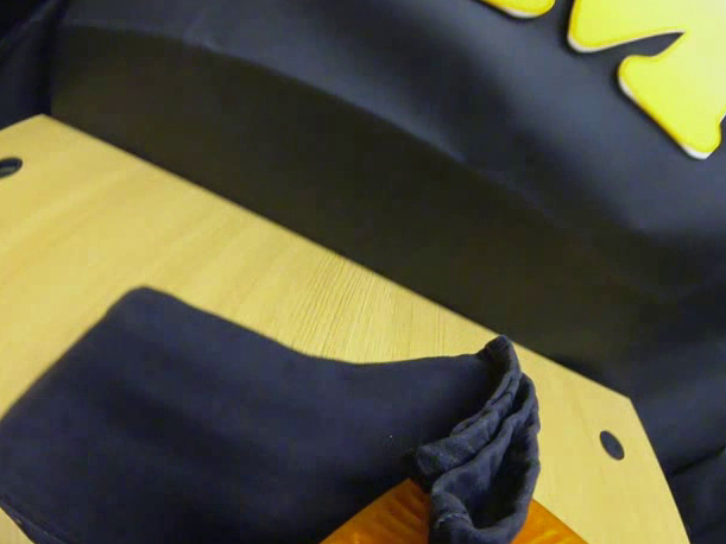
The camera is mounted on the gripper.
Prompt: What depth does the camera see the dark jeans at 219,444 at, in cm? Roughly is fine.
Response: 14 centimeters or so.

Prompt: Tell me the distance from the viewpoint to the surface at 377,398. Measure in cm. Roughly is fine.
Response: 17 centimeters.

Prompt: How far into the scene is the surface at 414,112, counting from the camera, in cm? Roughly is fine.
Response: It's roughly 31 centimeters from the lens.

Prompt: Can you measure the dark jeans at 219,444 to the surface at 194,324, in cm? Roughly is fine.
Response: Just about 8 centimeters.

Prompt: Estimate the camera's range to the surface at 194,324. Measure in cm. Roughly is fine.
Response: It's about 19 centimeters away.

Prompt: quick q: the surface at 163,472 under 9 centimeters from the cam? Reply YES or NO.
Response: NO

